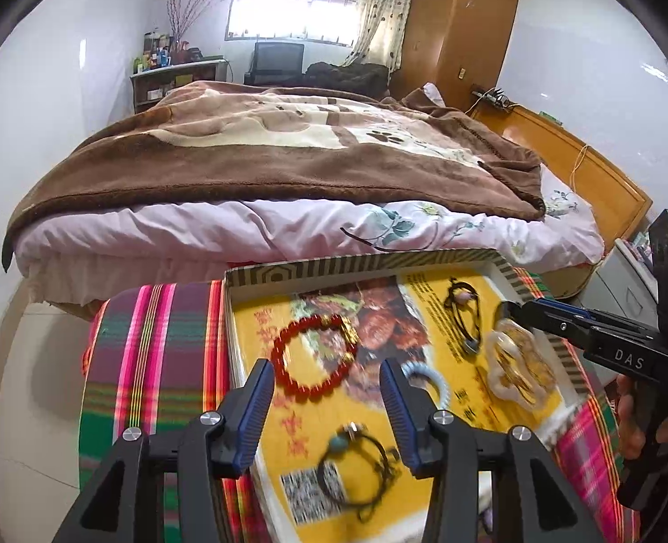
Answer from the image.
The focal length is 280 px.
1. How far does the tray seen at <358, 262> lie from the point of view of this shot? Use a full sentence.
Relative to the camera, the tray seen at <358, 262> sits at a depth of 25.8 cm.
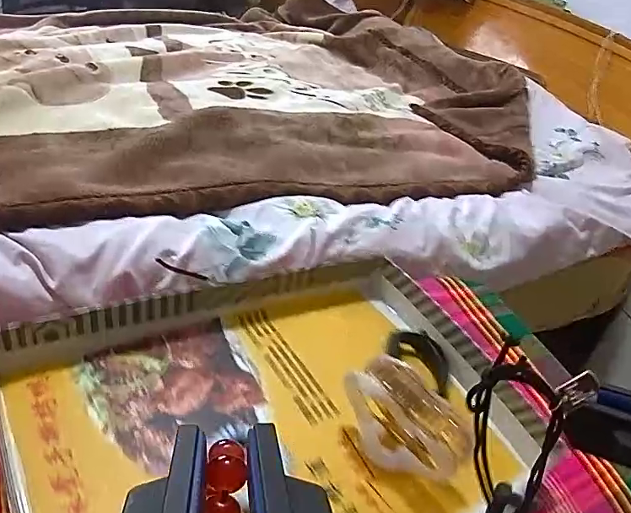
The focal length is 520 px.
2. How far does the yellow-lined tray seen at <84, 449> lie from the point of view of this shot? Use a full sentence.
Relative to the camera, the yellow-lined tray seen at <84, 449> sits at a depth of 26.2 cm.
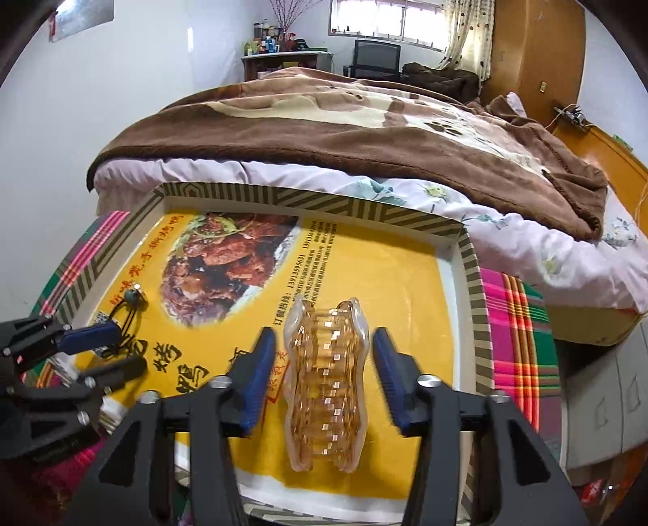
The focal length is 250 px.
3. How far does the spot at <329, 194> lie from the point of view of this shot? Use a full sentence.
Relative to the camera, the spot at <329, 194> sits at a depth of 21.5 cm.
